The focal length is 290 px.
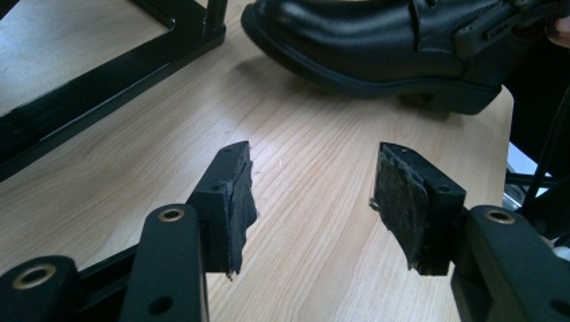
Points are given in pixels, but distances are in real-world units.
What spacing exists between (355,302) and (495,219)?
0.154 m

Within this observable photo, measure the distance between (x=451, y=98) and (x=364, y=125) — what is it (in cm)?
9.2

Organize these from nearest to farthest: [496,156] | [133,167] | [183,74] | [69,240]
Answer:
[69,240] < [133,167] < [183,74] < [496,156]

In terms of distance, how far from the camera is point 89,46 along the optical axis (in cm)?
22.6

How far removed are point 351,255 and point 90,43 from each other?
0.259 meters

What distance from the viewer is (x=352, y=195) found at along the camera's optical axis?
0.242m

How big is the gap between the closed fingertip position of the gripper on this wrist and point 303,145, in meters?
0.140

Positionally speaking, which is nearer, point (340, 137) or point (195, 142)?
point (195, 142)

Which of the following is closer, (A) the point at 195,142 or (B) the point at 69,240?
(B) the point at 69,240

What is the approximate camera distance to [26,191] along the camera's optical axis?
0.164 m

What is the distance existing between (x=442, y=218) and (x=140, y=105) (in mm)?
212

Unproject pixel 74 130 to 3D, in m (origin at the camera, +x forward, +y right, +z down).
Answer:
(0.187, -0.136, -0.020)

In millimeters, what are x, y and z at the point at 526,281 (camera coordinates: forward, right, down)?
(52, 43, 21)

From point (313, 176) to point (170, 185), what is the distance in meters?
0.110

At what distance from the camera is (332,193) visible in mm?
236

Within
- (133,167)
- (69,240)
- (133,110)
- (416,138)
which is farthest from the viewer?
(416,138)

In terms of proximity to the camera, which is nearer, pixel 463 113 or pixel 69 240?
pixel 69 240

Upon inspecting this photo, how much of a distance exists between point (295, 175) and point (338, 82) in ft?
0.282

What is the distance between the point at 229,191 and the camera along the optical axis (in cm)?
8.0

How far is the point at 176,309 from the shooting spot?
0.047 meters

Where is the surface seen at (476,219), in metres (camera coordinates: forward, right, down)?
(0.068, 0.045, 0.014)

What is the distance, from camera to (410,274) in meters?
0.224

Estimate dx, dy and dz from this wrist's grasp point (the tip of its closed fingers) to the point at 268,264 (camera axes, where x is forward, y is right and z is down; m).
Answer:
(0.079, -0.021, 0.066)

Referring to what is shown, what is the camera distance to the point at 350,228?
0.225 meters

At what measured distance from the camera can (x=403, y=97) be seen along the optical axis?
13.22 inches

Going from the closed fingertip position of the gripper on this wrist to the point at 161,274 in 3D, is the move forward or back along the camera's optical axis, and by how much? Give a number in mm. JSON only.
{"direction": "back", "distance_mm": 57}

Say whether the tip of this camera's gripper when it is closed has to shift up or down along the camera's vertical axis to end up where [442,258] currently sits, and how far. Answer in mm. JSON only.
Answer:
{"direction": "down", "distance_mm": 25}
